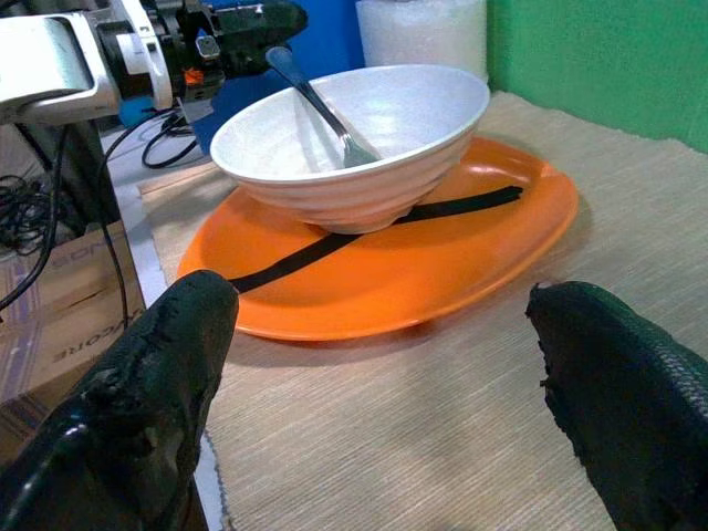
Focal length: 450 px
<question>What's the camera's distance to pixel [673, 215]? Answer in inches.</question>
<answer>Around 9.2 inches</answer>
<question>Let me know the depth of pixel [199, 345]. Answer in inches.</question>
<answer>Around 3.1 inches</answer>
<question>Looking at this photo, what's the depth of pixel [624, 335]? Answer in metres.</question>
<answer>Around 0.072 metres</answer>
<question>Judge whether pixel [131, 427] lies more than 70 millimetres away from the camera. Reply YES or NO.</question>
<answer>NO</answer>
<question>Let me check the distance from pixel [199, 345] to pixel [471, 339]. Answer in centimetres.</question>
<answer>Around 14.2 centimetres</answer>
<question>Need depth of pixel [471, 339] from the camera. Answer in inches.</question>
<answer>Around 7.7 inches</answer>
